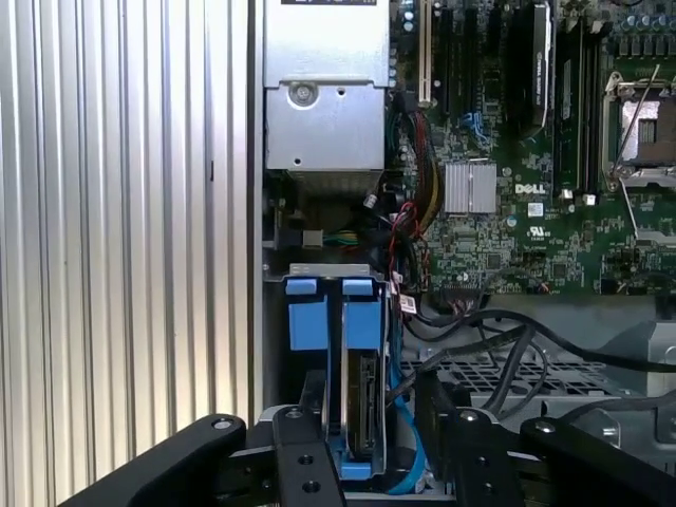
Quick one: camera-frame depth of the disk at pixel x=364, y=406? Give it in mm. Approx. 240 mm.
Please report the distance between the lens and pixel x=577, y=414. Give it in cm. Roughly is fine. Approx. 27 cm.
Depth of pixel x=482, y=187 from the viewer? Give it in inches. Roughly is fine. Approx. 14 in.
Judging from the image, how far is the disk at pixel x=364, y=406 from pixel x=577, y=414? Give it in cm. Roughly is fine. Approx. 14 cm.
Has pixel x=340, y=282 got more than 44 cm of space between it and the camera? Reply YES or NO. NO.
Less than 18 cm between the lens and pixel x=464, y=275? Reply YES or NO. NO.
